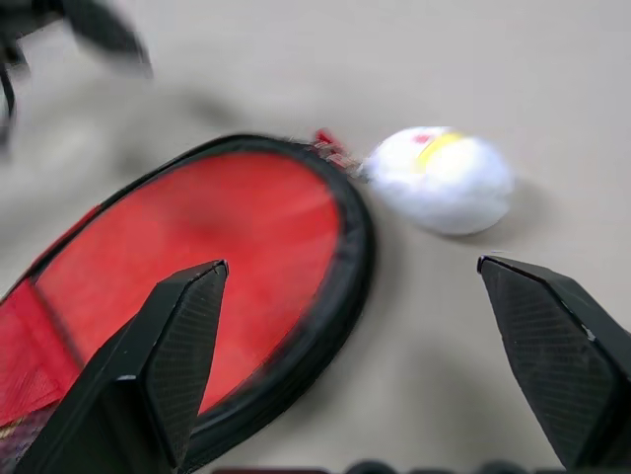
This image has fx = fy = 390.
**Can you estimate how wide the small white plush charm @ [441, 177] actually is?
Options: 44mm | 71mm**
44mm

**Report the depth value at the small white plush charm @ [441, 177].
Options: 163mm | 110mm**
163mm

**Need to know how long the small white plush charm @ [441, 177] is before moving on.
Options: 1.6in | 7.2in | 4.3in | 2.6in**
2.6in

